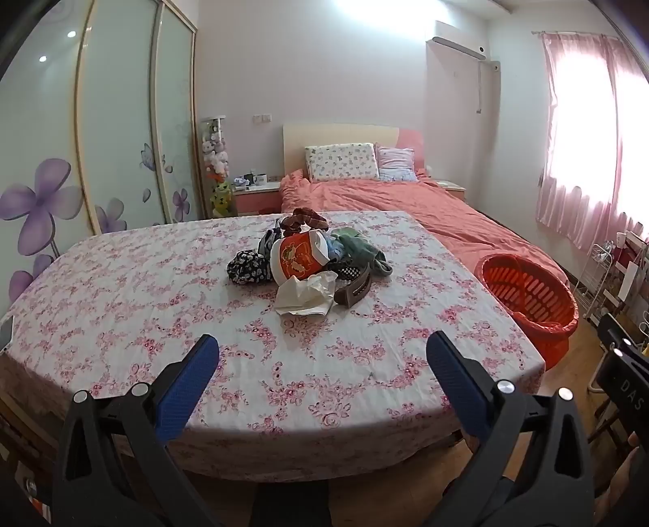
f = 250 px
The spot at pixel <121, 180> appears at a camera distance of 997 mm.
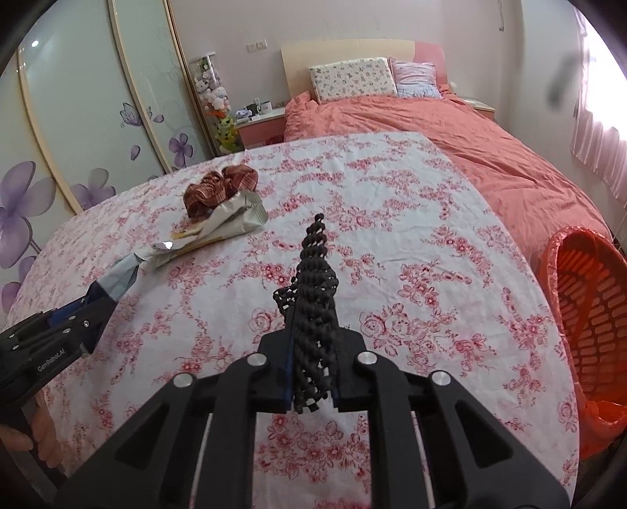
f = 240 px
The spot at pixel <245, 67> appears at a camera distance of 1604 mm.
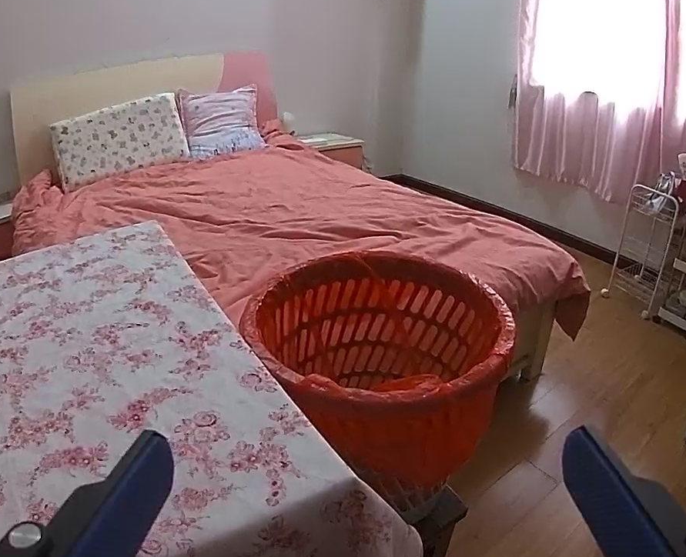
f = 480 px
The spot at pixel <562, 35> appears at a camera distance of 2223 mm.
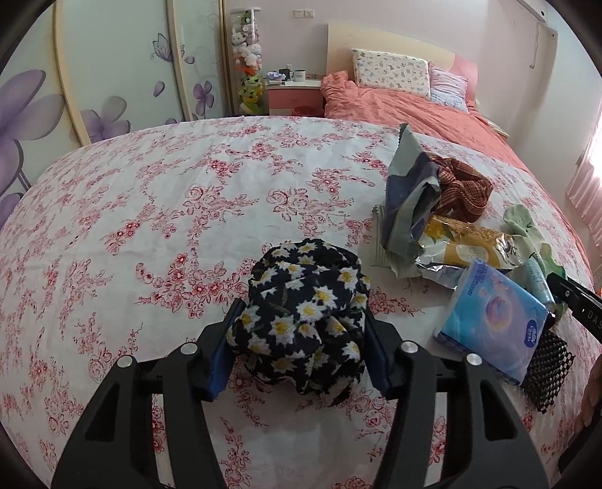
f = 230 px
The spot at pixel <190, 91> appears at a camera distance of 1142 mm.
